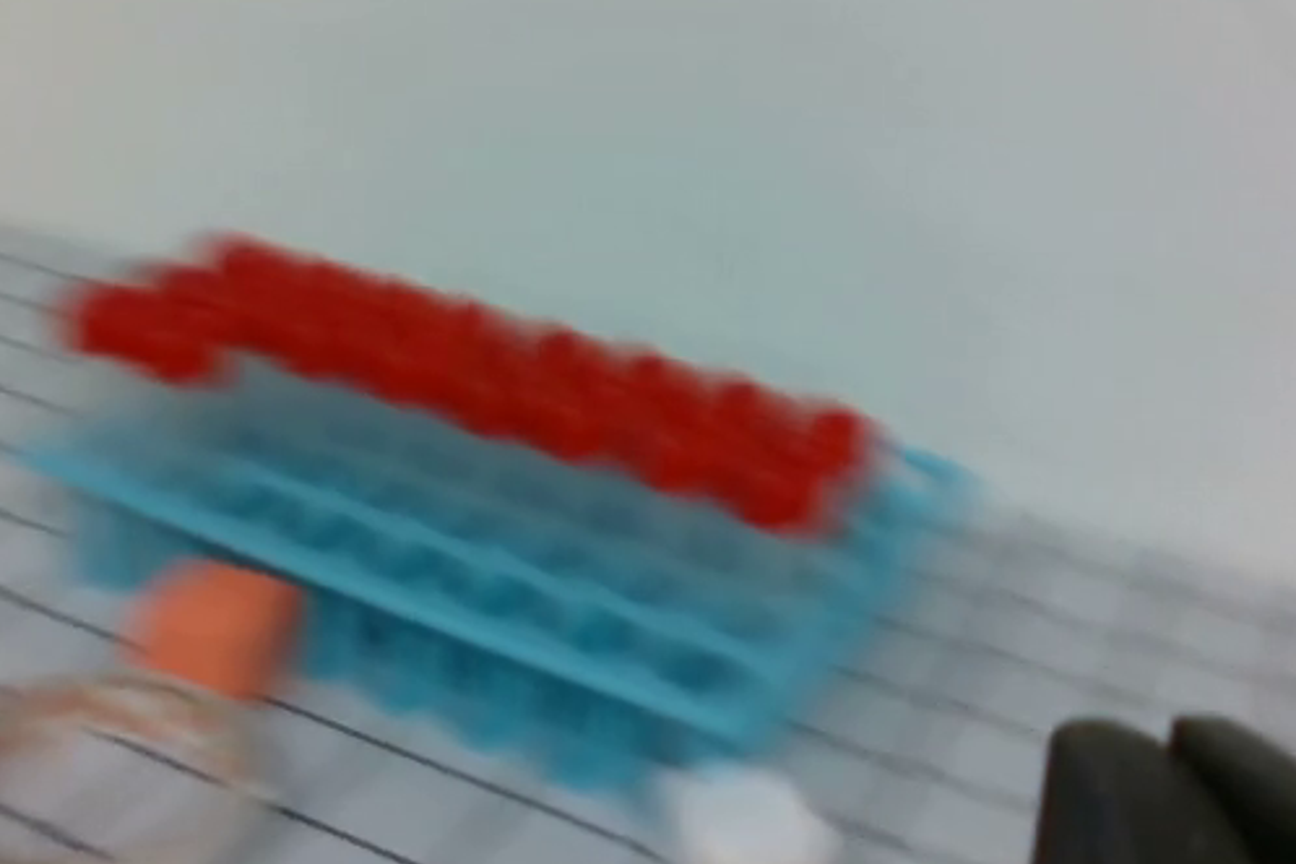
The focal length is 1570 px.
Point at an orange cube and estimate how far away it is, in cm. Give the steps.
Position in the image: (214, 623)
Edge pixels: (142, 606), (290, 647)
Apparent size = √((290 - 142)² + (647 - 606)²) = 154 px
True size ≈ 4.3 cm
Depth = focal length · true size / apparent size = 1570 · 4.3 / 154 = 43.8 cm
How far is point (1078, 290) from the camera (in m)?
0.544
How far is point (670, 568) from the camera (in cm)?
41.9
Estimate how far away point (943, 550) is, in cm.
54.9
